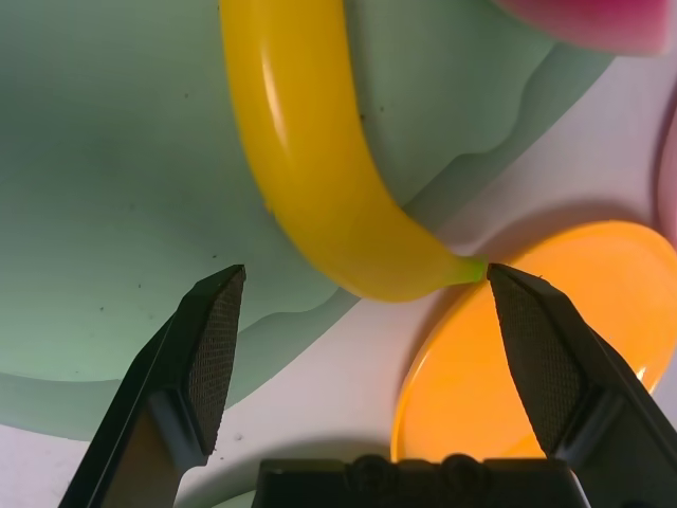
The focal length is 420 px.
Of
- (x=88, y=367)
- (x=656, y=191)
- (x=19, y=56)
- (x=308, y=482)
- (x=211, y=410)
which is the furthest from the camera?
(x=656, y=191)

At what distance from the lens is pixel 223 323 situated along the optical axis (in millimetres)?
107

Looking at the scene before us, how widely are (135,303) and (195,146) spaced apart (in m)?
0.06

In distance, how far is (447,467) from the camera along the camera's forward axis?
0.06 meters

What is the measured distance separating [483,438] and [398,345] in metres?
0.10

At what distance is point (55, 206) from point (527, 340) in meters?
0.15

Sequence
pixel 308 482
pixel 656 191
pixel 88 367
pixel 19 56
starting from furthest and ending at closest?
1. pixel 656 191
2. pixel 88 367
3. pixel 19 56
4. pixel 308 482

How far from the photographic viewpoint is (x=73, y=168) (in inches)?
5.19

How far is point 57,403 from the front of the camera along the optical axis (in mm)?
161

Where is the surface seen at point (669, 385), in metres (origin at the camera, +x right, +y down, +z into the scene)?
(0.236, 0.093, 0.290)

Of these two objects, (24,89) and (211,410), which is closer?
(211,410)

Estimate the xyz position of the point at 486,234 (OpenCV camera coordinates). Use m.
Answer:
(0.071, -0.009, 0.191)

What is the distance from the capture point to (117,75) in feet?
0.41

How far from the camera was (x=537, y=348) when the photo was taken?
97mm

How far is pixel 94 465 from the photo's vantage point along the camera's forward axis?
2.53 inches

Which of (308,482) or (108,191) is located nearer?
(308,482)

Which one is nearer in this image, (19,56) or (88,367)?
(19,56)

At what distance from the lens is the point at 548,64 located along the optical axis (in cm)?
16.8

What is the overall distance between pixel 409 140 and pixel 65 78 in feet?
0.38

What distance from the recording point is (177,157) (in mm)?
140

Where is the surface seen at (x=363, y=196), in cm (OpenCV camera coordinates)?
(1.0, -1.9, 14.2)

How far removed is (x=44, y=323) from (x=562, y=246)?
223 millimetres

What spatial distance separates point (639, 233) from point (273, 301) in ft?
0.59
